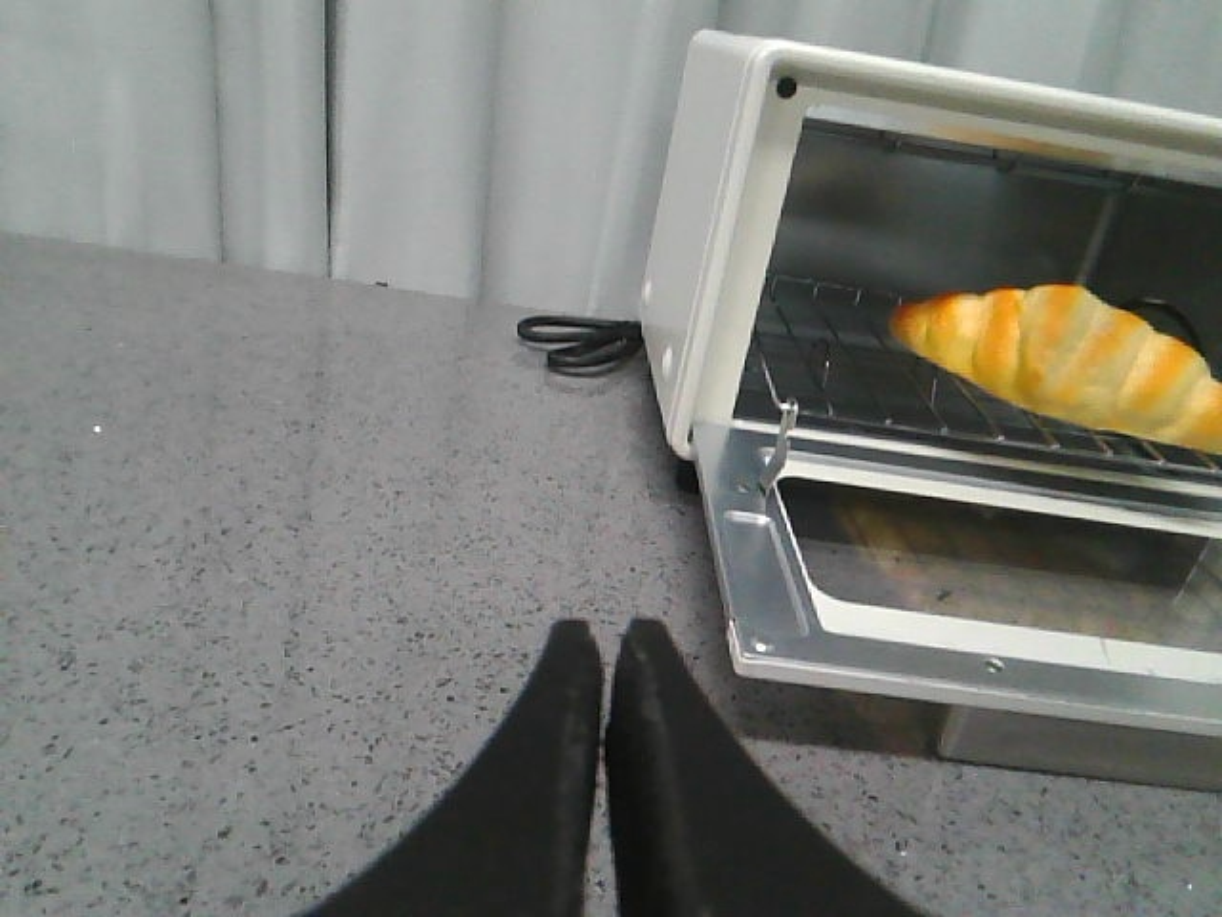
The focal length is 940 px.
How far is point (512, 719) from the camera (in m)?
0.09
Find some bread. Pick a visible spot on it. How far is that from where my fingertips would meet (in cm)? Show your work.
Where the fingertips would meet: at (608, 688), depth ≈ 11.6 cm
Bread: at (1054, 352), depth ≈ 38.8 cm
Ahead = object depth - fingertip depth = 38.8 - 11.6 = 27.2 cm
Right of the fingertips ≈ 18.1 cm
Down from the fingertips ≈ -6.1 cm
Total distance = √(ahead² + right² + down²) = √(27.2² + 18.1² + (-6.1)²) = 33.2 cm
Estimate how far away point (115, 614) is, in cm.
30.5
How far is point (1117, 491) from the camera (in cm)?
43.0
